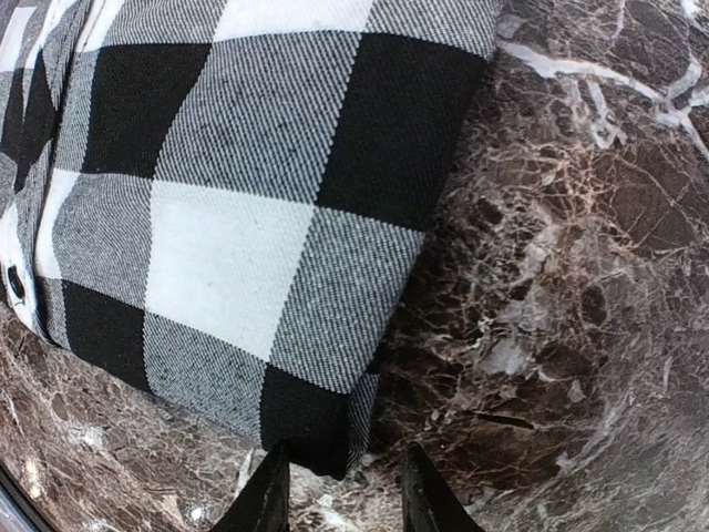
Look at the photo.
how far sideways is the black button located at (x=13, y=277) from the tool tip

12.1 cm left

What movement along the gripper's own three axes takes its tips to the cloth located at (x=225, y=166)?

2.6 cm left, then 7.3 cm up, then 1.7 cm forward

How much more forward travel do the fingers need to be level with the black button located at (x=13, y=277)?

2.8 cm

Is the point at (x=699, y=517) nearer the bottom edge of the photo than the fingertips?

yes

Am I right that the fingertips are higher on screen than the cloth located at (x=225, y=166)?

no

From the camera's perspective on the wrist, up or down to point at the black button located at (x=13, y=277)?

up

